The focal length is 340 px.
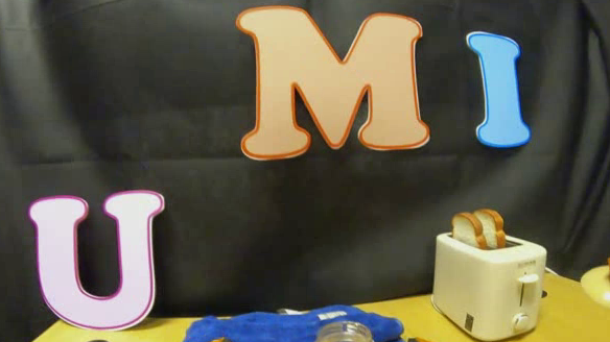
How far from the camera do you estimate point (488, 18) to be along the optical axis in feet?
2.052

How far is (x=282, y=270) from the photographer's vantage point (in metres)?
0.577

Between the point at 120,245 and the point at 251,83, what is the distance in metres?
0.392

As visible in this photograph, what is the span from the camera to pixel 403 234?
2.031ft

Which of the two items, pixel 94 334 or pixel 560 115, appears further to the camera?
pixel 560 115

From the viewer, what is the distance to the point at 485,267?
15.82 inches

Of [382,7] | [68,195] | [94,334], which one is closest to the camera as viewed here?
[94,334]

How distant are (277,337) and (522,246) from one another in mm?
397

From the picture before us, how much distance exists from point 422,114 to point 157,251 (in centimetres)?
57.2

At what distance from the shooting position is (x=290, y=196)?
1.871ft

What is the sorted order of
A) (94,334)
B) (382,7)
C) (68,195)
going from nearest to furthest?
1. (94,334)
2. (68,195)
3. (382,7)

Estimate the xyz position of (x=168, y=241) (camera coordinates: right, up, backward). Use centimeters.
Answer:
(-24.2, -13.6, -54.4)

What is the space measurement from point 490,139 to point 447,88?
0.154m

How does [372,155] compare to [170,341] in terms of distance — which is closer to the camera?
[170,341]

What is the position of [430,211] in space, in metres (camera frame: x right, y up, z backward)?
(0.250, -0.088, -0.627)

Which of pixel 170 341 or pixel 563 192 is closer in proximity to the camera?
pixel 170 341

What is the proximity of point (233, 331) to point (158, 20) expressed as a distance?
633 mm

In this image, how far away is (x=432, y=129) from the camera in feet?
2.003

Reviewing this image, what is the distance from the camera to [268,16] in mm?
554

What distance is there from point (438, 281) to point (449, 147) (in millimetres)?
297

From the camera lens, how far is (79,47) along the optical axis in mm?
521

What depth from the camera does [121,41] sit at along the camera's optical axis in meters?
0.533

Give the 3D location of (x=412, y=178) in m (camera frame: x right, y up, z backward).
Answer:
(0.204, -0.015, -0.614)
